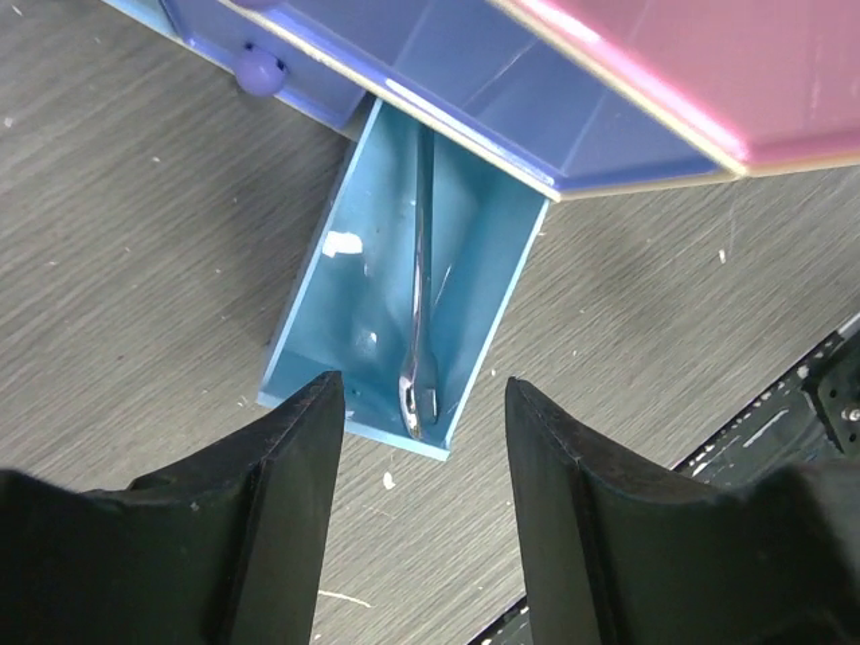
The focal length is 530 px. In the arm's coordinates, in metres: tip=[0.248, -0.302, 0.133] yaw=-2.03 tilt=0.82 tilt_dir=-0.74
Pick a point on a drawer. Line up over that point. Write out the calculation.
Drawer: pixel (347, 315)
Spot straight below the gripper: (358, 335)
Gap right in the image: about -0.006 m
Gap up in the image: about 0.010 m
Image right, in the arm's axes = (cos(yaw), sin(yaw)) = (cos(-2.03), sin(-2.03)) = (-0.443, -0.896)
Image up, in the arm's axes = (-sin(yaw), cos(yaw)) = (0.896, -0.443)
Move = gap right * image right + gap up * image up = -0.006 * (-0.443, -0.896) + 0.010 * (0.896, -0.443) = (0.012, 0.001) m
Goal = tip + move = (0.248, -0.302) + (0.012, 0.001) = (0.260, -0.301) m
Length of the move = sqrt(0.012^2 + 0.001^2) = 0.012 m
Lined up before the move (within 0.02 m)? 0.012 < 0.02, so yes
